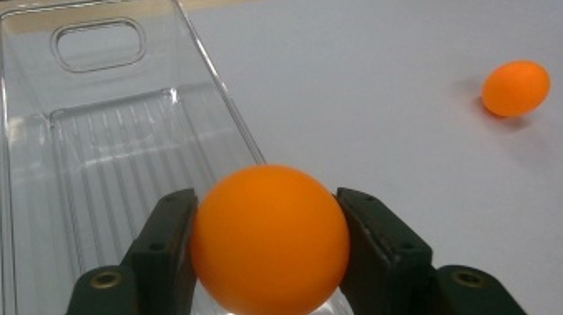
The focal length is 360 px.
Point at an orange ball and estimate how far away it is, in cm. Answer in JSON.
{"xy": [517, 83], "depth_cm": 25.3}
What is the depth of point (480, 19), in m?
0.357
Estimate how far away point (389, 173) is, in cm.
24.3
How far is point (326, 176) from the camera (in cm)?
23.9
